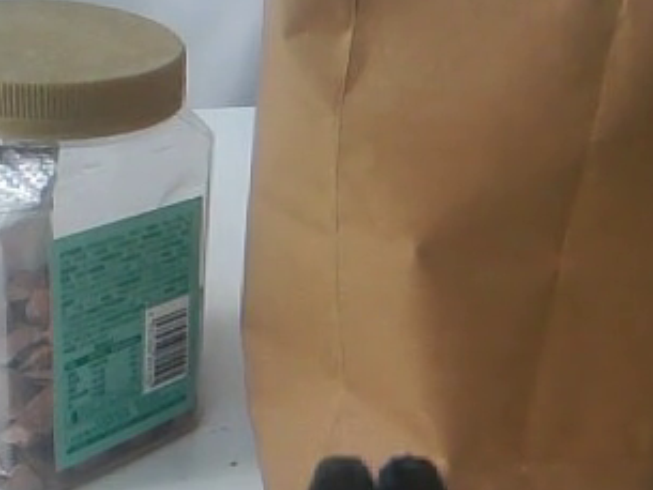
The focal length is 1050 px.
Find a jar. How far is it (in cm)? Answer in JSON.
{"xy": [46, 157], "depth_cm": 33.6}
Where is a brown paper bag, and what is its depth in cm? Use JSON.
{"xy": [572, 18], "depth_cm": 27.0}
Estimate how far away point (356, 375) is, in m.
0.34
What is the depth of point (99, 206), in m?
0.35
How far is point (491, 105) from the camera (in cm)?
28.2
